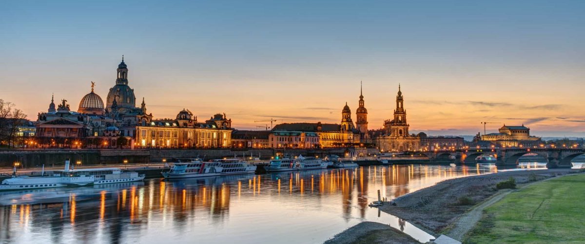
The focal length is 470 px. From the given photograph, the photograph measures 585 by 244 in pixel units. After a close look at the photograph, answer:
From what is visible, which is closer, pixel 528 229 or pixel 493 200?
pixel 528 229

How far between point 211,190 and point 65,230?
1264 inches

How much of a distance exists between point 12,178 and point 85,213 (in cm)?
2626

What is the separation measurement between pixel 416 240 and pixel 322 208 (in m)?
18.7

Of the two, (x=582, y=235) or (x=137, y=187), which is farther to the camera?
(x=137, y=187)

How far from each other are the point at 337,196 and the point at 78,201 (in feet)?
105

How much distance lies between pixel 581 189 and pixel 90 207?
53.4 meters

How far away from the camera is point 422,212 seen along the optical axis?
46438 millimetres

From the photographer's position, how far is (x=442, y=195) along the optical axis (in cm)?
6003

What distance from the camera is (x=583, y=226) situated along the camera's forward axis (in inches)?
1192

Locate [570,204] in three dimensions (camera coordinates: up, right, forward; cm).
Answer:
(-692, 2338, 3972)

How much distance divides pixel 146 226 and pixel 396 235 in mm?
20690

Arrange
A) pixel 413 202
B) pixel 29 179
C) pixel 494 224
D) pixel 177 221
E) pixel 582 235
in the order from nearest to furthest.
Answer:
pixel 582 235
pixel 494 224
pixel 177 221
pixel 413 202
pixel 29 179

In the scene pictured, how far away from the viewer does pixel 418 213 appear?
4525cm

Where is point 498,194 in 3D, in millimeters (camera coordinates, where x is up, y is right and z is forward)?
(-8514, 24224, 55469)

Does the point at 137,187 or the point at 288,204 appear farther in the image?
the point at 137,187

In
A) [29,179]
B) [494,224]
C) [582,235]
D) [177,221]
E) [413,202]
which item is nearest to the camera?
[582,235]

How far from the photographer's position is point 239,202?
5634 centimetres

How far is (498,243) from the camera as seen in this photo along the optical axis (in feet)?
89.0

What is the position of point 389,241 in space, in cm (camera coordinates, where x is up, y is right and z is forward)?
(-851, 694, 3366)

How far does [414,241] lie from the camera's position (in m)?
33.6

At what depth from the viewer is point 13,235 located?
1428 inches

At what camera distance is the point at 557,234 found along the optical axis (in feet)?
93.2
